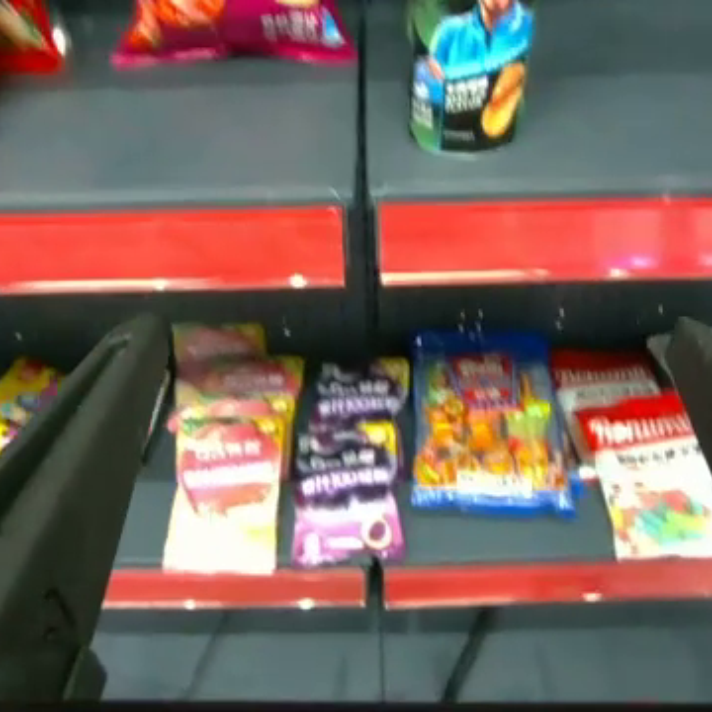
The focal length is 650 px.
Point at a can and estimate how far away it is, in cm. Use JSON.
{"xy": [467, 32], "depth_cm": 30.6}
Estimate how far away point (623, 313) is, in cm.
78.7
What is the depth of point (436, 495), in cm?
63.6
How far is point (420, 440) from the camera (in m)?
0.67
